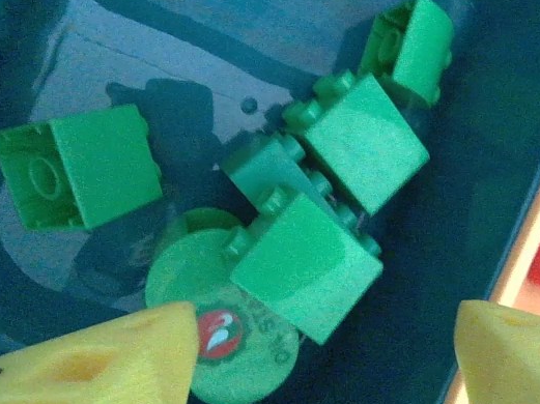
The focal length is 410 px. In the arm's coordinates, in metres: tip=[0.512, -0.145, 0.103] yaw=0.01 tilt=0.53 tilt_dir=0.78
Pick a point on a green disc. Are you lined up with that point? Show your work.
Green disc: pixel (209, 334)
Where the gripper would land: (288, 281)
Gap right in the image: about -0.021 m
Gap up in the image: about -0.020 m
Image right, in the arm's axes = (cos(yaw), sin(yaw)) = (cos(0.01), sin(0.01)) = (1.000, 0.010)
Image up, in the arm's axes = (-sin(yaw), cos(yaw)) = (-0.010, 1.000)
Move = gap right * image right + gap up * image up = -0.021 * (1.000, 0.010) + (-0.020) * (-0.010, 1.000) = (-0.021, -0.020) m
Target = tip + move = (0.512, -0.145) + (-0.021, -0.020) = (0.491, -0.165) m
Distance to move = sqrt((-0.021)^2 + (-0.020)^2) = 0.029 m
Lined up (within 0.02 m)? 0.029 >= 0.02, so no
